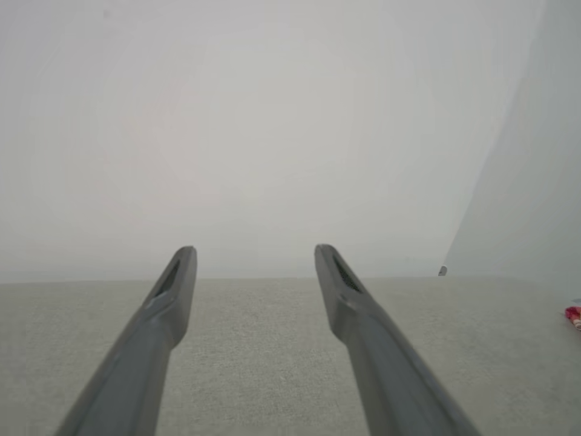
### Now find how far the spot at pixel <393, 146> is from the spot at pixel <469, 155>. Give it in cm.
20.8 centimetres.

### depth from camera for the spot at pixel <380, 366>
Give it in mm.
68 millimetres.

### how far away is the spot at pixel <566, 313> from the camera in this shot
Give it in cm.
51.0 centimetres.

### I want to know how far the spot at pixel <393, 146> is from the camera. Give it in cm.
60.0 centimetres.

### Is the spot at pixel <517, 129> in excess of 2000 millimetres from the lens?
No.

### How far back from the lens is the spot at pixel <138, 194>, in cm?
46.3 centimetres.

